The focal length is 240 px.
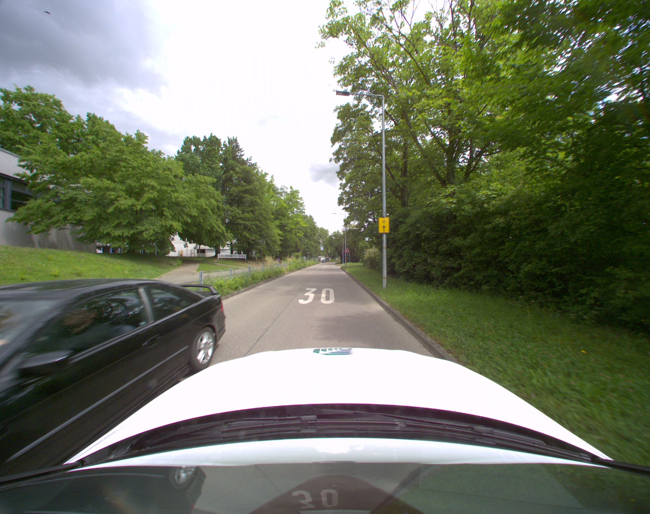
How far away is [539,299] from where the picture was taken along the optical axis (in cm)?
545

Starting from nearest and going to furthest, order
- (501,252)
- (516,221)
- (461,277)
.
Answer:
(516,221) < (501,252) < (461,277)

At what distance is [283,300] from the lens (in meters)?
8.57

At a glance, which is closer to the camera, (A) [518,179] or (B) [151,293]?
(B) [151,293]

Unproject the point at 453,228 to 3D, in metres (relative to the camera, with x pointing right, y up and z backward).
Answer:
(4.53, 0.99, -8.90)

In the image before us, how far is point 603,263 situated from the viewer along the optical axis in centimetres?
454

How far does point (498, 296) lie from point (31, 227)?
33.8 meters

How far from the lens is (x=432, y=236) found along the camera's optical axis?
9.36 metres

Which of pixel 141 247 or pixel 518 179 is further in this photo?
pixel 141 247

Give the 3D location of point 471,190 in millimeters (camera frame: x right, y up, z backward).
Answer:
(4382, 1963, -7490)

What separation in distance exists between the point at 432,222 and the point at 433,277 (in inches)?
84.5

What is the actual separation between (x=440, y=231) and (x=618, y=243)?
5.79 meters

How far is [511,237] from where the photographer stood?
6438 millimetres

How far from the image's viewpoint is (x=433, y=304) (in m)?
5.91

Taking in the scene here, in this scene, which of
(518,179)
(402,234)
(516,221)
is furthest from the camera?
(402,234)

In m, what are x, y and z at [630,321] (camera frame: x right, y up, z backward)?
(5.09, -1.10, -4.12)

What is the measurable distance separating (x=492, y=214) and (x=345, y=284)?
7.56m

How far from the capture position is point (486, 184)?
24.8 feet

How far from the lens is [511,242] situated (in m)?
6.24

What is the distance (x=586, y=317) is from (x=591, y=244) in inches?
51.2

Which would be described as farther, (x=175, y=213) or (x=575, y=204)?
(x=175, y=213)

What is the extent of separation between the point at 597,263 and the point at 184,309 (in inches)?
285

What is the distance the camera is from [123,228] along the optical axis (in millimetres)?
18322
